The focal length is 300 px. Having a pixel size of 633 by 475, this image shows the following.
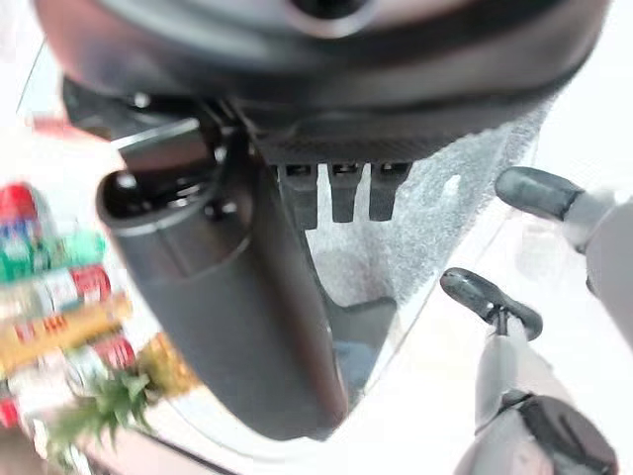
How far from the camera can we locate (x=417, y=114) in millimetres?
56

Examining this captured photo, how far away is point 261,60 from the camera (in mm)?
47

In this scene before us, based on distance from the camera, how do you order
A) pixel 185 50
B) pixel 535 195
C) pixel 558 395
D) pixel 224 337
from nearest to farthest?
1. pixel 185 50
2. pixel 224 337
3. pixel 558 395
4. pixel 535 195

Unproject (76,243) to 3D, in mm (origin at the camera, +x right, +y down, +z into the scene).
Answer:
(-439, -6, 556)

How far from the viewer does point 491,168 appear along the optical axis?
0.563 m

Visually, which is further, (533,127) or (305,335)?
(533,127)

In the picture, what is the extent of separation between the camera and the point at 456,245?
612 millimetres

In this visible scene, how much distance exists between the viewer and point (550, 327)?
54.3 cm

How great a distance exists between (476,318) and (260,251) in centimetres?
65.0

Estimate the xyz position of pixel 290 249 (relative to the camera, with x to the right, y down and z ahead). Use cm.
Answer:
(-0.6, 0.1, 7.0)

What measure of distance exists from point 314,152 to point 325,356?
0.194ft

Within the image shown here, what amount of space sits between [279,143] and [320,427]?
8.9 cm

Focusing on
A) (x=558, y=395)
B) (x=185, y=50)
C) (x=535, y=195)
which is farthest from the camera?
(x=535, y=195)

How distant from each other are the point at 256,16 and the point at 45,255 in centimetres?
65.5

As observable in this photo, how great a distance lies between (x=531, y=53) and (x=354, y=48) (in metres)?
0.029

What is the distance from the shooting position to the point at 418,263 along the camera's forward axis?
65.6 cm

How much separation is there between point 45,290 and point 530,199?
80.4 centimetres

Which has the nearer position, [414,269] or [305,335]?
[305,335]

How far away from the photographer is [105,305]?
0.507 m

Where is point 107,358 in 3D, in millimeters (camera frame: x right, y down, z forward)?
(-363, 197, 528)

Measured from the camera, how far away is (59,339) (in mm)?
475

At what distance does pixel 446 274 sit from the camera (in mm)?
608

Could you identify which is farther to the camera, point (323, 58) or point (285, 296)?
point (285, 296)
